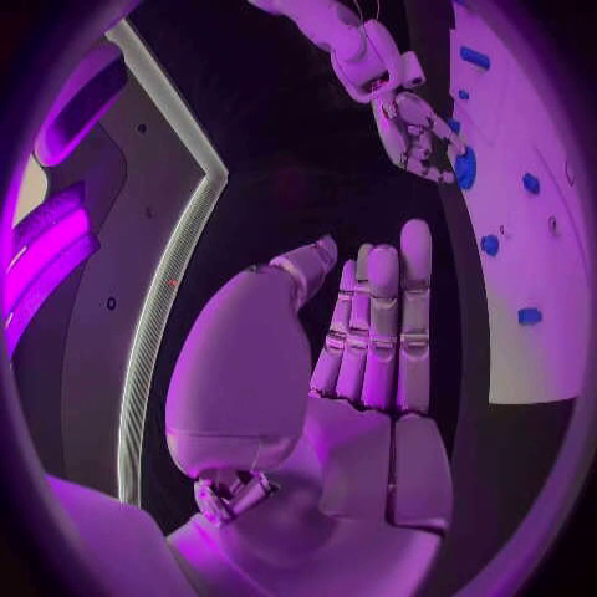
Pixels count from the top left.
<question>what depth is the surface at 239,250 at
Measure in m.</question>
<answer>Approx. 0.912 m</answer>
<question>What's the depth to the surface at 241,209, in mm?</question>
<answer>Approx. 1054 mm</answer>
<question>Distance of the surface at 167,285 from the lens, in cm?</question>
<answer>Approx. 96.8 cm</answer>
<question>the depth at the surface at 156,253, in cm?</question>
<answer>Approx. 90.9 cm</answer>
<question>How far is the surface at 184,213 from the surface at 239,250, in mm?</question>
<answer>Approx. 675 mm</answer>
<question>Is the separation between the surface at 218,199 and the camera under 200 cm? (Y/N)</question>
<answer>Y</answer>
